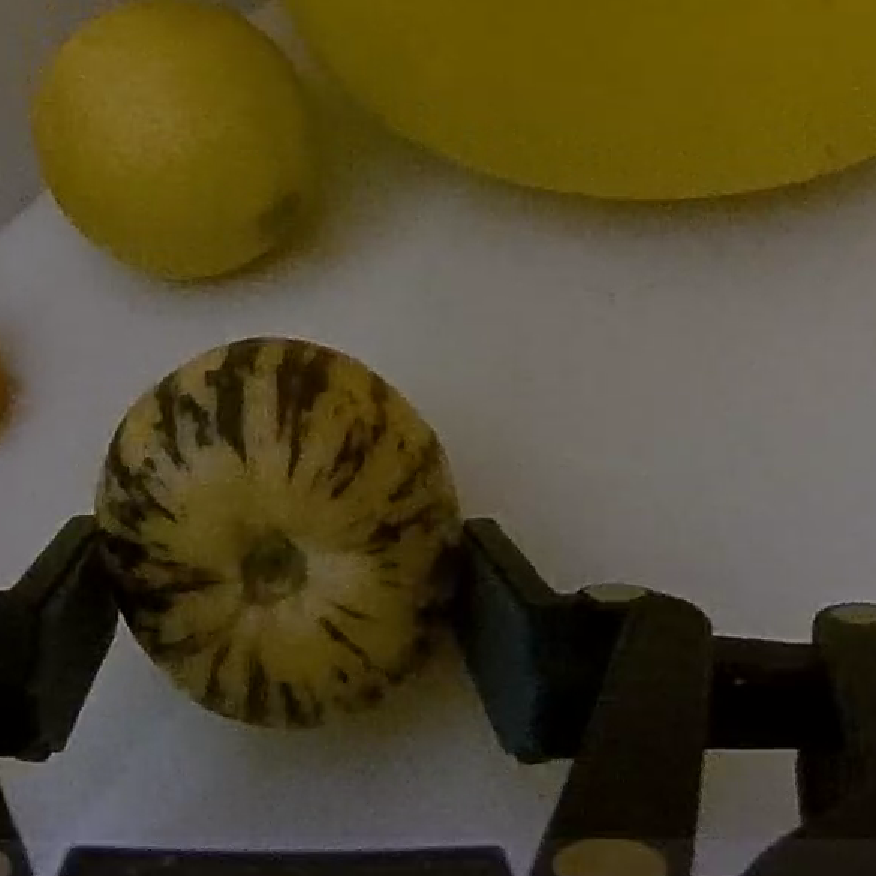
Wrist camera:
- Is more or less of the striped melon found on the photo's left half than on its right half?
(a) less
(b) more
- b
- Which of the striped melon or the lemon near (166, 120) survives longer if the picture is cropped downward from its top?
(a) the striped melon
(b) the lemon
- a
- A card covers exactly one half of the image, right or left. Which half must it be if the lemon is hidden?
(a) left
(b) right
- a
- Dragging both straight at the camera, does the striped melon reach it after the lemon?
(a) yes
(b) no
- b
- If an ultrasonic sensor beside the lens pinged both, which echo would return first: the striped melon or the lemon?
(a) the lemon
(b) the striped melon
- b
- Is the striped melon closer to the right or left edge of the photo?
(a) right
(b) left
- b
